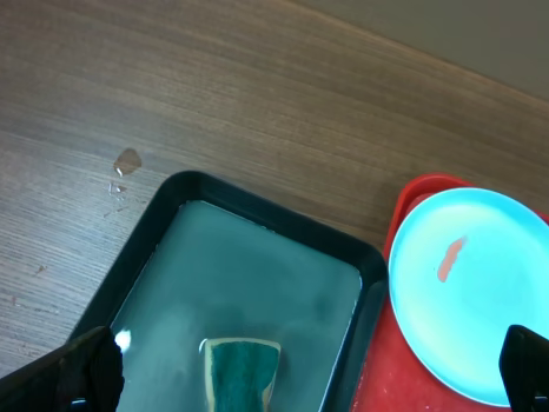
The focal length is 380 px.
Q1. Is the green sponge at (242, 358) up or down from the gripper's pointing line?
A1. Down

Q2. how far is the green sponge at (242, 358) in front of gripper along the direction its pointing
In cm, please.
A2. Roughly 12.6 centimetres

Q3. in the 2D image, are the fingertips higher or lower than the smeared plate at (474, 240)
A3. Lower

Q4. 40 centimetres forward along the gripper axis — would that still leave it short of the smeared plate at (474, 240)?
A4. No

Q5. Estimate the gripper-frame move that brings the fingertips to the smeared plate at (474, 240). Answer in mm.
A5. Right by 153 millimetres, down by 110 millimetres, forward by 240 millimetres

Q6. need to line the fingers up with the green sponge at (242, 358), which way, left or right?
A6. Left

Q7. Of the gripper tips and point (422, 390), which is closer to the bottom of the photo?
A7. Point (422, 390)

